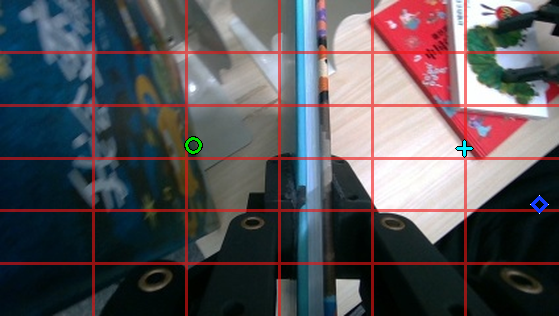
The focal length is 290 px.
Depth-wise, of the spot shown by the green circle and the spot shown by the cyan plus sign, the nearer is the spot shown by the green circle.
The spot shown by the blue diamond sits 17.1 in from the camera.
